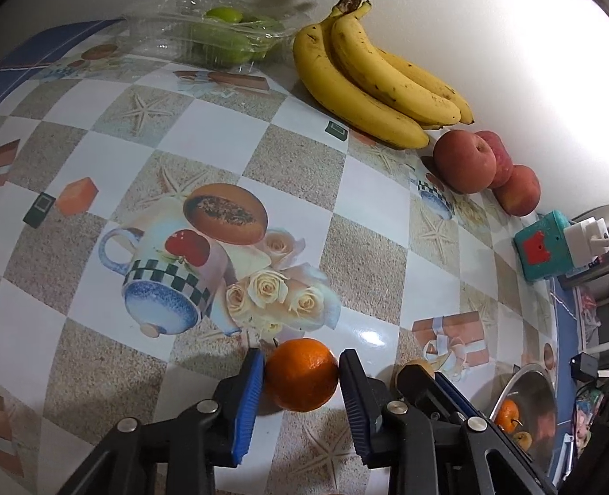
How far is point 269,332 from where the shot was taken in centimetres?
14.1

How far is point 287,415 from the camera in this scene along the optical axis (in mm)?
125

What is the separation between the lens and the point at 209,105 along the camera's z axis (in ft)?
0.625

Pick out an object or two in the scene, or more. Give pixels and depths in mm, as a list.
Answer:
- tablecloth (223, 118): 189 mm
- orange (302, 374): 108 mm

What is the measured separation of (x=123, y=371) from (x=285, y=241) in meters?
0.120

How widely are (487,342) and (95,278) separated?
30.8 centimetres

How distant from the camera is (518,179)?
288mm

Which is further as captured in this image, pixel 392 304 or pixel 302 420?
pixel 392 304

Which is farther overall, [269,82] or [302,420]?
[269,82]

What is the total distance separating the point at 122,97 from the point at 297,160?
162mm

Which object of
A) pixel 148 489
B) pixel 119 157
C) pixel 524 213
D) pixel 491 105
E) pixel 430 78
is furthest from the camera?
pixel 524 213

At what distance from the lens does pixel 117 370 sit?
0.103 m

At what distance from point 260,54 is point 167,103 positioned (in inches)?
4.36

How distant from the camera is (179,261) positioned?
13.8 centimetres

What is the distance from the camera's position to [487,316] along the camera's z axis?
8.34 inches

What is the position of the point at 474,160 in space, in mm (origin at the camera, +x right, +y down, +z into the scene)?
(173, -96, 230)

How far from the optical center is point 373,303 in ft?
0.563

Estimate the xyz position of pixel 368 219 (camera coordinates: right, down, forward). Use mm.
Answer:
(46, -21, 196)
